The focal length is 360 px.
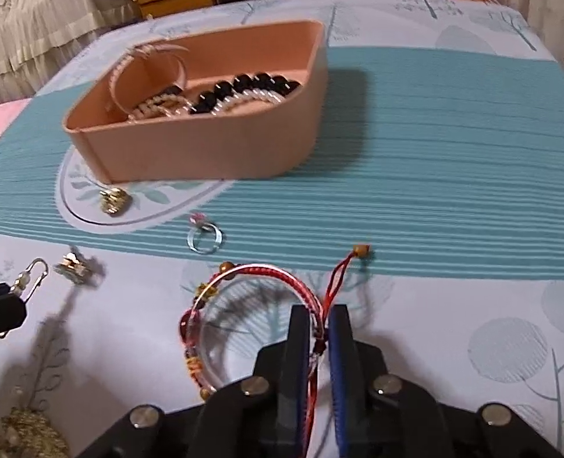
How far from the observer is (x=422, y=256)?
154 mm

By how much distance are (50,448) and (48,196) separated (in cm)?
19.4

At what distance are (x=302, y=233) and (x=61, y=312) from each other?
0.481 ft

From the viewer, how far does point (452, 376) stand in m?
0.119

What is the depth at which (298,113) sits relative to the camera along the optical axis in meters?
0.179

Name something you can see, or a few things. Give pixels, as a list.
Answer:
- red string bracelet (252, 280)
- gold leaf brooch (22, 452)

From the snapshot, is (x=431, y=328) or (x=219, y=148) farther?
(x=219, y=148)

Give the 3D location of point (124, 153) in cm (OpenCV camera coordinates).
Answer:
(-9.9, -4.6, 20.5)

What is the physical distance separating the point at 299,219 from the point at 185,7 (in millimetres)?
1202

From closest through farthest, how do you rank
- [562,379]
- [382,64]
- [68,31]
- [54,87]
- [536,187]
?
[562,379] < [536,187] < [382,64] < [54,87] < [68,31]

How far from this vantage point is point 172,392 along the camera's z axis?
0.454ft

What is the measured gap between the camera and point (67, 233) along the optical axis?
0.213 meters

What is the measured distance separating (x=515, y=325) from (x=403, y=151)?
0.118 meters

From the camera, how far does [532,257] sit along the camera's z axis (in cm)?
14.0

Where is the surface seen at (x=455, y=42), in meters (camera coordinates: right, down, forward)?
(0.160, -0.177, 0.274)

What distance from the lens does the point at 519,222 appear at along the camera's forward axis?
15.2 cm

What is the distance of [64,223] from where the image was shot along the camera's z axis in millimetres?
219

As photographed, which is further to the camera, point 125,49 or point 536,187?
point 125,49
